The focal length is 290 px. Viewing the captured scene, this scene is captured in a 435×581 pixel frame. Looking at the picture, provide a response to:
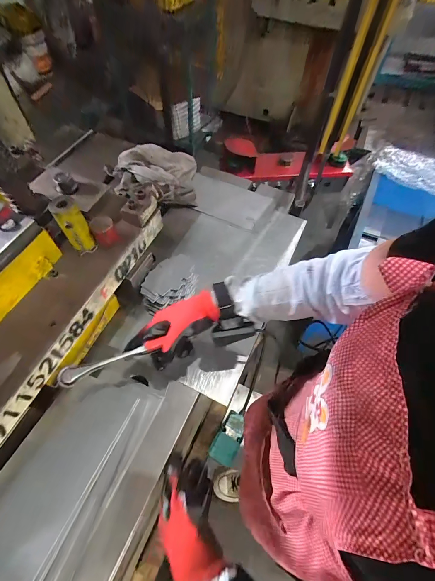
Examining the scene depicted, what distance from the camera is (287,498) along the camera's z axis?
14.94 inches

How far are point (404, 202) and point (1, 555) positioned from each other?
193.2 cm

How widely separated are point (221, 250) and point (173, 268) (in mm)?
124

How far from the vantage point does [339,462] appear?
21.3cm

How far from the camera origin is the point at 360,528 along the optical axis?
0.187 m

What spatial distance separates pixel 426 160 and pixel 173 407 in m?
1.638

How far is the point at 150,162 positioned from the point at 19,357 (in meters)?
0.590

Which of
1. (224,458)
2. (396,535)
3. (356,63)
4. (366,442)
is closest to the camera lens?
(396,535)

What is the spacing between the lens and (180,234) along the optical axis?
71.0cm

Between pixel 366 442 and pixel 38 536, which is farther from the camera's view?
pixel 38 536

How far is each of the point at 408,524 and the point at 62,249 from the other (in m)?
0.562

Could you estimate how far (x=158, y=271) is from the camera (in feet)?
2.053

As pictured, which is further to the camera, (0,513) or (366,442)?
(0,513)

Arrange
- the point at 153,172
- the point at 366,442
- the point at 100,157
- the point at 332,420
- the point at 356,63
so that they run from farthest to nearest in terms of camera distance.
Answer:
1. the point at 100,157
2. the point at 153,172
3. the point at 356,63
4. the point at 332,420
5. the point at 366,442

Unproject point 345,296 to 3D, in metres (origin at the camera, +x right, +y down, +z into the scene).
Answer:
(0.165, 0.008, 0.367)

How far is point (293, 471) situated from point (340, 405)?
19.4 centimetres

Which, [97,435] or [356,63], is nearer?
[97,435]

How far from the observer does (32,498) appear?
39.7 cm

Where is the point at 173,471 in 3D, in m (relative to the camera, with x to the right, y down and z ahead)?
(-0.059, 0.240, 0.381)

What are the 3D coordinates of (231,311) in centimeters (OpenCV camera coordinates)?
(2.3, 3.2, 45.3)

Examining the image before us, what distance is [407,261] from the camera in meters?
0.216

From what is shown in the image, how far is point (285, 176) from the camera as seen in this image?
1.286m

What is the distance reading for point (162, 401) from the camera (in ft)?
1.684
